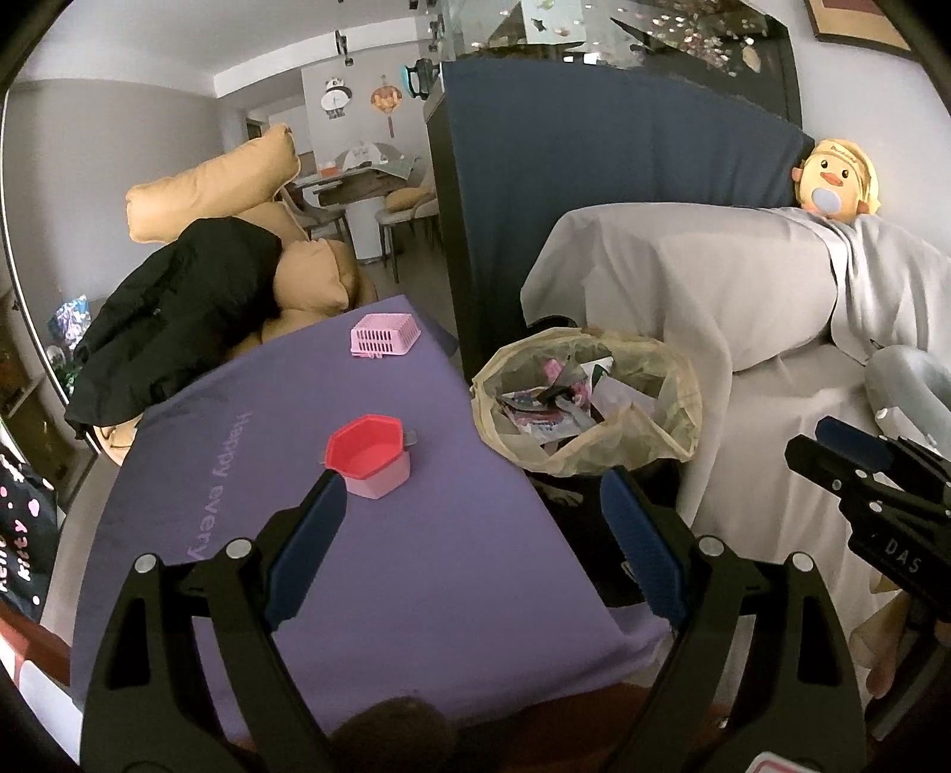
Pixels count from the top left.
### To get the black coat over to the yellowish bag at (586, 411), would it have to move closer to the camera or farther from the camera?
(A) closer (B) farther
A

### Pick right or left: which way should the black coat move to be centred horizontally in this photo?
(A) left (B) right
B

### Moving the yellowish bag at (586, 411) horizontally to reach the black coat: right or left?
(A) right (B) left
B

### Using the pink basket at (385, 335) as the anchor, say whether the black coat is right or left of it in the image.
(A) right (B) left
B

